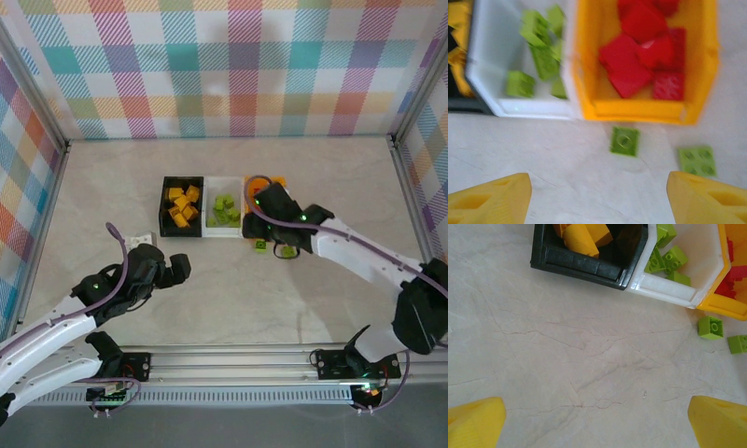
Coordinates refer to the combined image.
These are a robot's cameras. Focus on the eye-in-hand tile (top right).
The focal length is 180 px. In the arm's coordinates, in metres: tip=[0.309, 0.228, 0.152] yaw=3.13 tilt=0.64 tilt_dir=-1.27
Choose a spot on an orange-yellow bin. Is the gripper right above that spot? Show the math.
Orange-yellow bin: pixel (635, 109)
Spot straight below the gripper: (622, 156)
Error right in the image ~ 0.018 m
Error up in the image ~ 0.051 m
Image right, in the arm's axes = (cos(yaw), sin(yaw)) = (cos(3.13), sin(3.13)) = (-1.000, 0.012)
Image up, in the arm's axes = (-sin(yaw), cos(yaw)) = (-0.012, -1.000)
Move = error right * image right + error up * image up = 0.018 * (-1.000, 0.012) + 0.051 * (-0.012, -1.000) = (-0.019, -0.051) m
Goal = tip + move = (0.309, 0.228) + (-0.019, -0.051) = (0.290, 0.177) m
Length of the move = sqrt((-0.019)**2 + (-0.051)**2) = 0.054 m
Lined up (within 0.02 m)? 0.054 >= 0.02, so no
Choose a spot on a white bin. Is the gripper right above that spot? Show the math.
White bin: pixel (532, 108)
Spot straight below the gripper: (622, 156)
Error right in the image ~ -0.104 m
Error up in the image ~ 0.058 m
Image right, in the arm's axes = (cos(yaw), sin(yaw)) = (cos(3.13), sin(3.13)) = (-1.000, 0.012)
Image up, in the arm's axes = (-sin(yaw), cos(yaw)) = (-0.012, -1.000)
Move = error right * image right + error up * image up = -0.104 * (-1.000, 0.012) + 0.058 * (-0.012, -1.000) = (0.103, -0.059) m
Goal = tip + move = (0.309, 0.228) + (0.103, -0.059) = (0.412, 0.169) m
Length of the move = sqrt(0.103**2 + (-0.059)**2) = 0.119 m
Lined up (within 0.02 m)? 0.119 >= 0.02, so no
